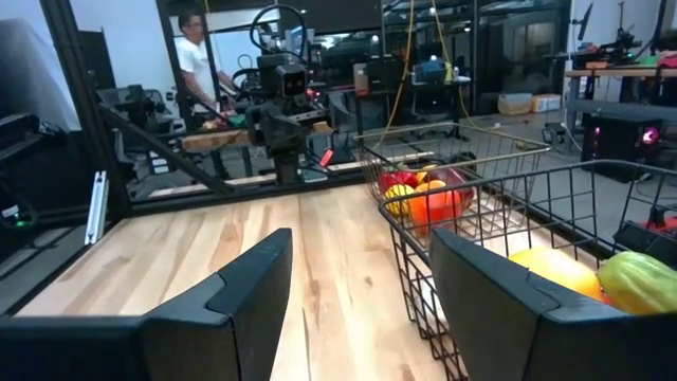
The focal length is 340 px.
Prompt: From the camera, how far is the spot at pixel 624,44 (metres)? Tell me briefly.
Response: The estimated depth of the spot at pixel 624,44 from the camera is 3.382 metres.

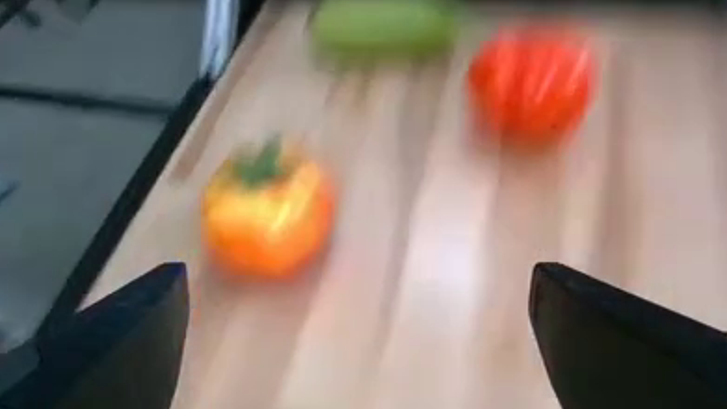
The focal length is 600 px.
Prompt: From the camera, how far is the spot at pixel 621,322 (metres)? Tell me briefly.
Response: The estimated depth of the spot at pixel 621,322 from the camera is 0.084 metres.

